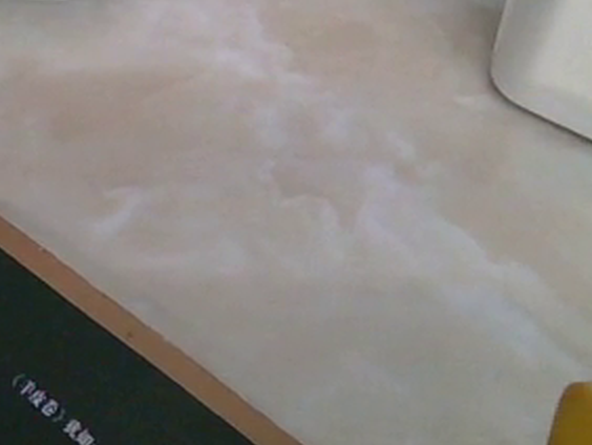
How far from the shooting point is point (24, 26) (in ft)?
0.758

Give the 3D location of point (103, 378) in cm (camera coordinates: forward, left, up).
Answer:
(15.3, 3.5, -2.9)

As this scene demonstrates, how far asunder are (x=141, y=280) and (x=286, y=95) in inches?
2.68

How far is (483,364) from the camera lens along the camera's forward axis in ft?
0.599

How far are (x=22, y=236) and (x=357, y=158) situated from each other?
0.086 meters

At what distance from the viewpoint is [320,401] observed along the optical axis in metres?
0.174

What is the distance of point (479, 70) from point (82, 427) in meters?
0.147

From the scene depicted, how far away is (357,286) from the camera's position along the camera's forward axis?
0.625ft

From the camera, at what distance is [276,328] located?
18.2cm

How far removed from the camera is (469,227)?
0.203m

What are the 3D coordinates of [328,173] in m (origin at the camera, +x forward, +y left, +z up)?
(0.209, -0.008, 0.012)

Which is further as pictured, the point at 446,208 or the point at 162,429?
the point at 446,208

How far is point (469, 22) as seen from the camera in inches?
9.72

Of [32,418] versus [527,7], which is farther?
[527,7]

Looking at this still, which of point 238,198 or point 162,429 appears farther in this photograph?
point 238,198

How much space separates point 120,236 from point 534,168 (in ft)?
0.336

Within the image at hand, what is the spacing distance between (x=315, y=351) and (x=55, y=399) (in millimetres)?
57

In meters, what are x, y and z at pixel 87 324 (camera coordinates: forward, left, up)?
(0.159, 0.040, -0.020)

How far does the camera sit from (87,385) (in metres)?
0.152

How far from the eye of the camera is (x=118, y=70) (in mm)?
224

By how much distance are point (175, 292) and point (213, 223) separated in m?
0.021
